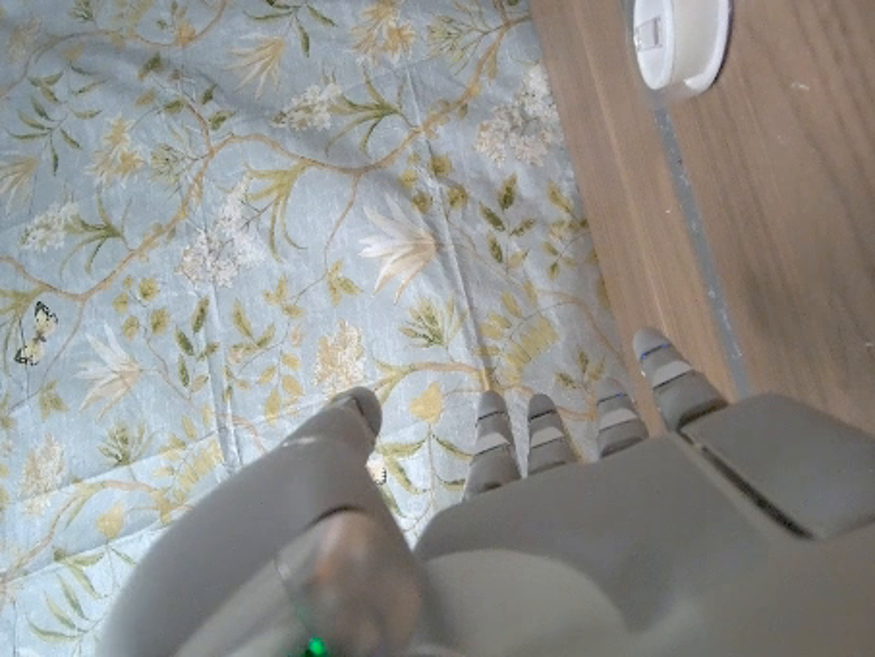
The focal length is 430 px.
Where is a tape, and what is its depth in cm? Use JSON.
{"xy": [680, 35], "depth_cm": 17.7}
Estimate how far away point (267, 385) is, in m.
0.535
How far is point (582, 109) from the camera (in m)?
0.415
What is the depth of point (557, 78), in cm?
47.8
